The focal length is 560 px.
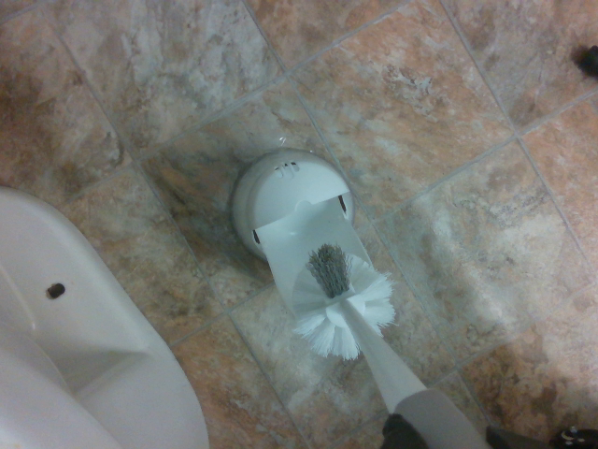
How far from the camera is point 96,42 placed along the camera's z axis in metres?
0.635

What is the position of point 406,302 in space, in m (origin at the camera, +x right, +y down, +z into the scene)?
(0.125, 0.099, 0.665)

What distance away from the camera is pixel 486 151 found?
0.667m

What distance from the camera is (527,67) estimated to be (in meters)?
0.668

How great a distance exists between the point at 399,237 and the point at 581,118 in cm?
25.7

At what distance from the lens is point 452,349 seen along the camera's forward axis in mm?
670

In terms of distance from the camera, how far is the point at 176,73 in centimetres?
64.2

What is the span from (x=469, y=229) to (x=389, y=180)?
0.111 m

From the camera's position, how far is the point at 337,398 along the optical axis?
0.663 m

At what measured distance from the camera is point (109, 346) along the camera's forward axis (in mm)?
619

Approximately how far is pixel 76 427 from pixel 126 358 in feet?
0.990

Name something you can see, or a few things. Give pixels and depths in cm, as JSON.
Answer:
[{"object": "small white brush holder", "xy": [285, 192], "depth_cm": 47.8}]

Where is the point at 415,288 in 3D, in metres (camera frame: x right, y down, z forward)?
(0.135, 0.083, 0.665)

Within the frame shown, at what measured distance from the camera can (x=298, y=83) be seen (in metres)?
0.651

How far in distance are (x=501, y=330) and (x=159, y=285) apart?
15.83 inches
